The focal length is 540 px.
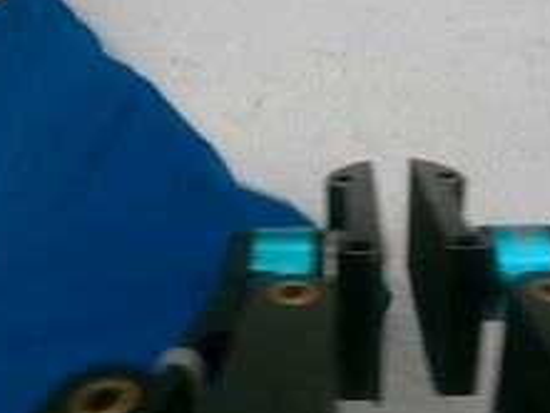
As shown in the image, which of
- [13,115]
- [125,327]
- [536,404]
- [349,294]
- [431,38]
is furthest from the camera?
[13,115]

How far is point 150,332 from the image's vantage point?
0.132 meters

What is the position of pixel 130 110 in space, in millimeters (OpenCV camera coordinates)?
(-46, -31, 182)

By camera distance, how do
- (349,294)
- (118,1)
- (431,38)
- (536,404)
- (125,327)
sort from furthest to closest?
(118,1), (431,38), (125,327), (349,294), (536,404)

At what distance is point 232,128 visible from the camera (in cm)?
17.3

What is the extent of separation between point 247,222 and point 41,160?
79 millimetres

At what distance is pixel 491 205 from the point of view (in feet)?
0.428

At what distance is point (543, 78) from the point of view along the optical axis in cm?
14.7

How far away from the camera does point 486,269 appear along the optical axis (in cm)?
7.7

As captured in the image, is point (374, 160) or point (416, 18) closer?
point (374, 160)

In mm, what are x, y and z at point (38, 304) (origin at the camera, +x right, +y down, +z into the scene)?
(-61, 26, 148)

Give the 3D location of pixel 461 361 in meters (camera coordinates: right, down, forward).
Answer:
(0.030, 0.025, 0.083)

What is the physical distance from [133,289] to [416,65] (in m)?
0.105

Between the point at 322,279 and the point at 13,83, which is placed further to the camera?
the point at 13,83

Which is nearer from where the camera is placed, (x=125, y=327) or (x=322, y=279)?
(x=322, y=279)

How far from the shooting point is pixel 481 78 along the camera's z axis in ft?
0.505

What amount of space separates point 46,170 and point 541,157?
0.146 meters

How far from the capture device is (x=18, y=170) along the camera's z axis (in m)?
0.183

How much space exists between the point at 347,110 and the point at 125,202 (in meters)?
0.070

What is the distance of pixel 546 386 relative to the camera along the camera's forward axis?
0.057 meters

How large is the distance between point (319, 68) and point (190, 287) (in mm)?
84

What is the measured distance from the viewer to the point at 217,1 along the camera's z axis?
21.5cm

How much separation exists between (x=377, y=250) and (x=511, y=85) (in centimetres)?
9.6
